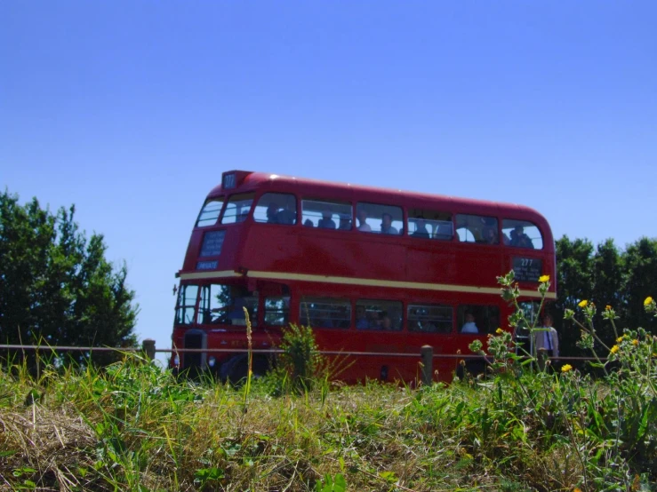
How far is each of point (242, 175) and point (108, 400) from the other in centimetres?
1209

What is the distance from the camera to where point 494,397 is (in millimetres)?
6797

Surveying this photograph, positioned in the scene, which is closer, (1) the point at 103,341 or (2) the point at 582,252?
(1) the point at 103,341

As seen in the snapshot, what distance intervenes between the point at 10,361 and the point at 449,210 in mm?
13341

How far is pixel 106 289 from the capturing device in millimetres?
25812

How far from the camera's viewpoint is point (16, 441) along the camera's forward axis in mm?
5082

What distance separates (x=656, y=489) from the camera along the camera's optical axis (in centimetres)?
562

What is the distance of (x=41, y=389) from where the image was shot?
19.3ft

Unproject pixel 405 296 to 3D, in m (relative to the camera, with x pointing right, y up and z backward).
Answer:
(1.63, -1.06, -18.34)

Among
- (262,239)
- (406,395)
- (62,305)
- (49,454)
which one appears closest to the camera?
(49,454)

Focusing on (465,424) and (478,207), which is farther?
(478,207)

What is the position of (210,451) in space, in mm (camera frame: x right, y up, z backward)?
(-716, -1246, -5273)

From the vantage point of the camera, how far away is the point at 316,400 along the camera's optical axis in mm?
7062

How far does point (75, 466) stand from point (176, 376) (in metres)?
1.80

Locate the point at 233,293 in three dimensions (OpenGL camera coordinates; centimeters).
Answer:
(-186, -93, -1706)

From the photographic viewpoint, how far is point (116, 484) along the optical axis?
187 inches

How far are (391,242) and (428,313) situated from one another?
181 centimetres

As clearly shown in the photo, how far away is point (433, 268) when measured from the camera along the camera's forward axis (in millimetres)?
18594

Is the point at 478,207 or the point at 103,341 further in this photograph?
the point at 103,341

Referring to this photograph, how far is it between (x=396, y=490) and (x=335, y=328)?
12.1m

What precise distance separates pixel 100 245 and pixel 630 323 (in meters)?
18.2

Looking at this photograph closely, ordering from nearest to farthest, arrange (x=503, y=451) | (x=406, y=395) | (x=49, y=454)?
(x=49, y=454) → (x=503, y=451) → (x=406, y=395)

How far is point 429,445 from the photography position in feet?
20.4
